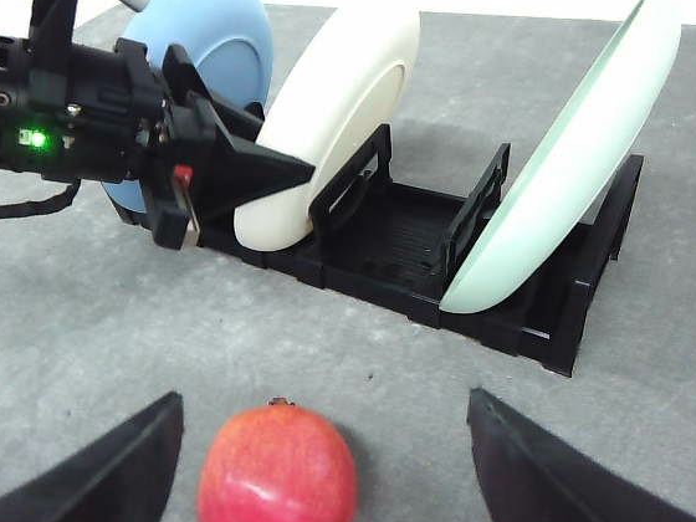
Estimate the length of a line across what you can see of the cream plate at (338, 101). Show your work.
Actual size ≈ 16.8 cm
Opposite edges: (239, 240), (400, 7)
Size in pixels = √((400 − 239)² + (240 − 7)²) = 283 px
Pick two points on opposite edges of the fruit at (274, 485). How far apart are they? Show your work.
Actual size ≈ 7.4 cm
Opposite edges: (199, 485), (357, 485)
Size in pixels = 357 − 199 = 158 px
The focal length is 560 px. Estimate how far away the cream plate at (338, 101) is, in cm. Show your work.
Distance from the camera = focal length × actual size ÷ size in pixels = 560 × 16.8 ÷ 283 = 33.2 cm
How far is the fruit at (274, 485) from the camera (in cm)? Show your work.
Distance from the camera = focal length × actual size ÷ size in pixels = 560 × 7.4 ÷ 158 = 26.2 cm
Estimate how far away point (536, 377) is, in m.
0.336
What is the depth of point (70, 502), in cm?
8.0
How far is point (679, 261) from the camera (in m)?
0.377
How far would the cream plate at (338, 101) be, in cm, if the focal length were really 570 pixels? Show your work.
Distance from the camera = focal length × actual size ÷ size in pixels = 570 × 16.8 ÷ 283 = 33.8 cm
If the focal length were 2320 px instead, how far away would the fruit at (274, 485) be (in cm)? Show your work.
Distance from the camera = focal length × actual size ÷ size in pixels = 2320 × 7.4 ÷ 158 = 108.7 cm
